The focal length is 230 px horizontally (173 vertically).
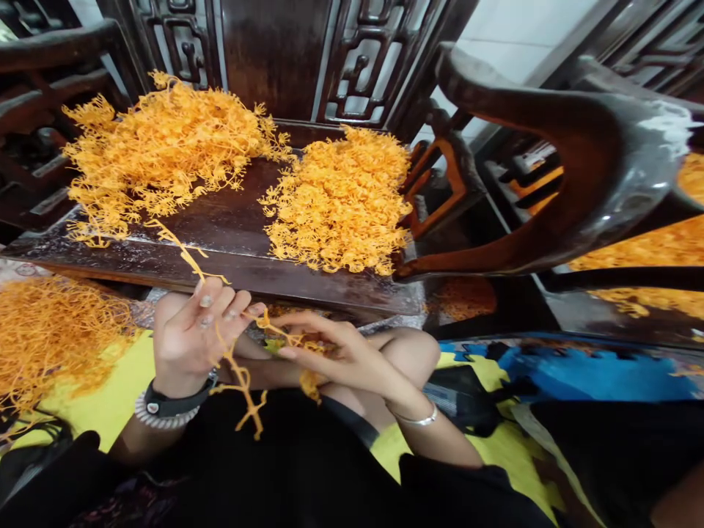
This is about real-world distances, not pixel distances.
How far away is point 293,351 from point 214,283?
105 millimetres

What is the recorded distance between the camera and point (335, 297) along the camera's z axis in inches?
13.15

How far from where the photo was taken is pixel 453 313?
80.3cm

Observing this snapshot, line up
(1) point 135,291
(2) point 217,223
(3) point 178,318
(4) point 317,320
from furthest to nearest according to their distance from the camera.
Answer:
1. (1) point 135,291
2. (2) point 217,223
3. (4) point 317,320
4. (3) point 178,318

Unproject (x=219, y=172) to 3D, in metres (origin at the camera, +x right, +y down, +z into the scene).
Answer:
(-0.240, -0.227, 0.374)

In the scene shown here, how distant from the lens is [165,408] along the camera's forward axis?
0.18 metres

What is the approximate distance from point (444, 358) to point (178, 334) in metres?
0.66

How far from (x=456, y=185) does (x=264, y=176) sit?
37.5 centimetres

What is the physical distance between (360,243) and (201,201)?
307 millimetres

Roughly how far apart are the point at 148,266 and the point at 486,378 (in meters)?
0.78

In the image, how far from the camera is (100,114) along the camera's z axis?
25.2 cm

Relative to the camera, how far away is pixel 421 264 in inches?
15.13

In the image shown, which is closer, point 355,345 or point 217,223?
point 355,345

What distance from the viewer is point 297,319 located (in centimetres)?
21.6

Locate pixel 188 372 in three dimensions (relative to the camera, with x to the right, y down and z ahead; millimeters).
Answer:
(-144, 131, 177)

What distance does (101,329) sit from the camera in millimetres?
378

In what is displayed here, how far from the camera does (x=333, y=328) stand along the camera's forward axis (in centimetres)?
22.2

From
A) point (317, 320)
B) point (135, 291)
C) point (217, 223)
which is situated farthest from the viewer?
point (135, 291)

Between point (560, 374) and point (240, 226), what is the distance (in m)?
0.93

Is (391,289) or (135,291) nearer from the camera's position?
(391,289)

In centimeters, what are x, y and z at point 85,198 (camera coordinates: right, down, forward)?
(-39.2, -13.3, 24.4)

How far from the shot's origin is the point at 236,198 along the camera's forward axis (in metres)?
0.40
